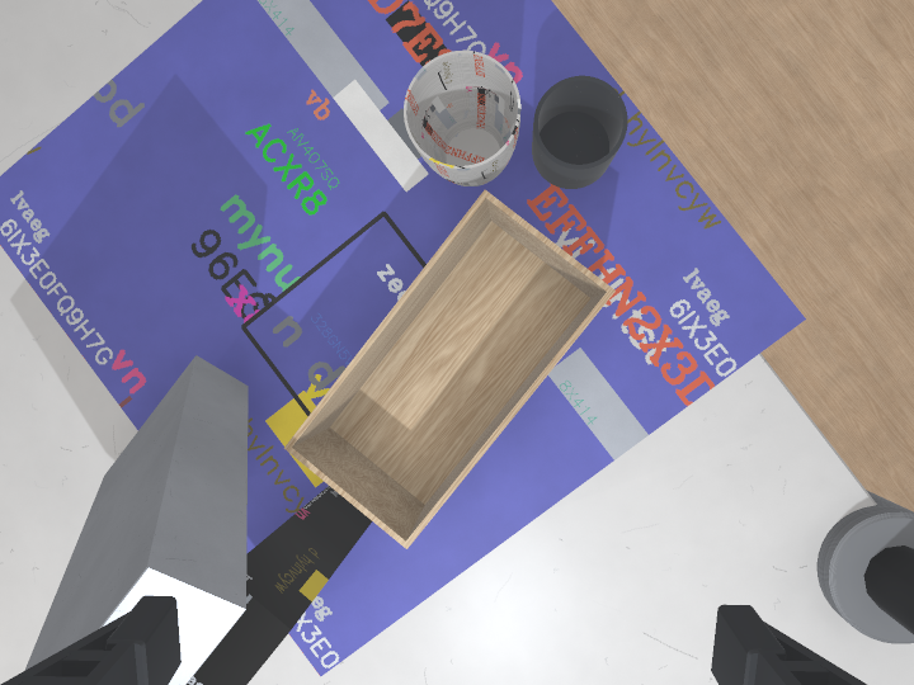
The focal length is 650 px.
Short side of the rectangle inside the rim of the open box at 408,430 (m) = 0.091
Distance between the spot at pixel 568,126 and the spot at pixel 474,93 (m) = 0.080
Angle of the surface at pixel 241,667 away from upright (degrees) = 90
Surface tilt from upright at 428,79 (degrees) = 1
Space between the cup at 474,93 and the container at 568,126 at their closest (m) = 0.010
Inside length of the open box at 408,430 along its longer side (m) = 0.194
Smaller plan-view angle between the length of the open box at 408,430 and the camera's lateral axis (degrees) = 52
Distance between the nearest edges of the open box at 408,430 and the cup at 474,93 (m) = 0.010
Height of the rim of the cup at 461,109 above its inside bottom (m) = 0.100
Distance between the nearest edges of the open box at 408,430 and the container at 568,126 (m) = 0.043
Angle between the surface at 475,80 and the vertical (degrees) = 4
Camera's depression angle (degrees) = 85
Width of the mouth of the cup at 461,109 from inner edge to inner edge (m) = 0.064
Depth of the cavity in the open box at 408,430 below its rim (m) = 0.083
